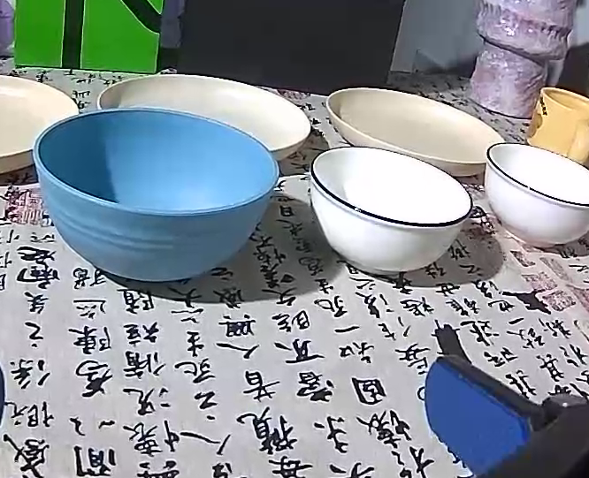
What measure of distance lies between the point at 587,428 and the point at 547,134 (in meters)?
0.689

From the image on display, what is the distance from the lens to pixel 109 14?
71.6 centimetres

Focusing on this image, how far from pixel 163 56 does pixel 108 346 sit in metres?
0.531

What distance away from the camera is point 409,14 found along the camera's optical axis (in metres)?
1.974

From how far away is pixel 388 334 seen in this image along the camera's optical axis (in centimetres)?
40.8

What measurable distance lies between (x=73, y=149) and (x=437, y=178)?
266mm

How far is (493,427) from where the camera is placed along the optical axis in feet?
0.390

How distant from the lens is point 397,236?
41.7 centimetres

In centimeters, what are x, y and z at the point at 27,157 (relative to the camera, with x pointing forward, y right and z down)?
(47.6, -20.4, -6.2)

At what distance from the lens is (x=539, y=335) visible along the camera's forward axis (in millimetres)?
436

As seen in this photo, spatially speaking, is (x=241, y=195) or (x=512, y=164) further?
(x=512, y=164)

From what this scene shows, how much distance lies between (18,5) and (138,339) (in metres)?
0.514

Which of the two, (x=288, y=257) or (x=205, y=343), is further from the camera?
(x=288, y=257)

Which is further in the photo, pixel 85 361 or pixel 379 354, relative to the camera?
pixel 379 354

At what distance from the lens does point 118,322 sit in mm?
367

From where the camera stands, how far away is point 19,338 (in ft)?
1.101

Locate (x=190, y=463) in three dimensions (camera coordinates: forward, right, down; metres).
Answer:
(0.290, -0.046, 0.104)

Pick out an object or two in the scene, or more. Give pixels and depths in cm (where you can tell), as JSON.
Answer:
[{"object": "patterned tablecloth", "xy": [132, 372], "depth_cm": 33.4}, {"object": "blue bowl", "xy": [156, 191]}]
